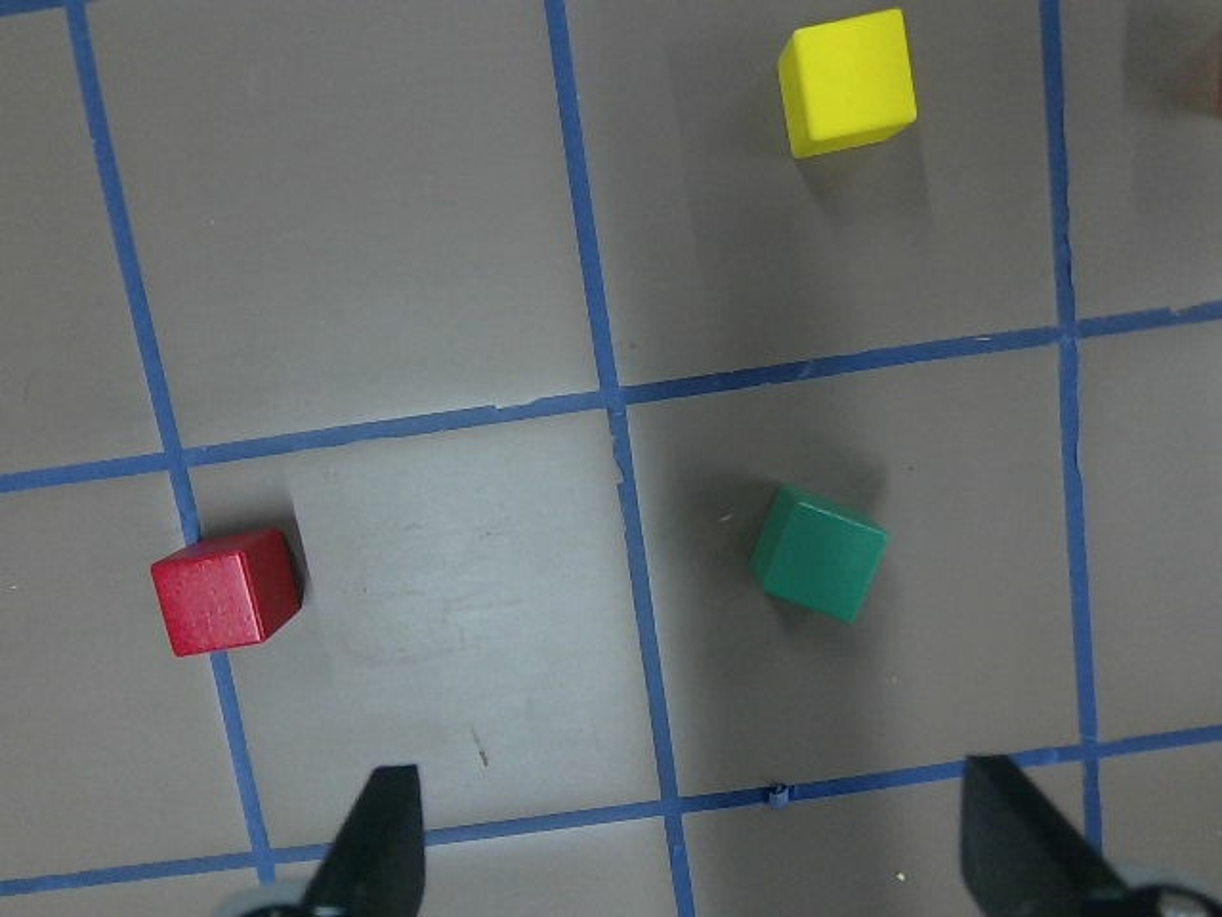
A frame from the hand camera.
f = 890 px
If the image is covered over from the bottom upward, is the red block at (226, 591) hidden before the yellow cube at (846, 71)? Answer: yes
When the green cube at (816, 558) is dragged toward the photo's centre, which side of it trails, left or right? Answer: right
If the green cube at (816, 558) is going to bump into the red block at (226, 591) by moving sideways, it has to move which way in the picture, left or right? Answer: left
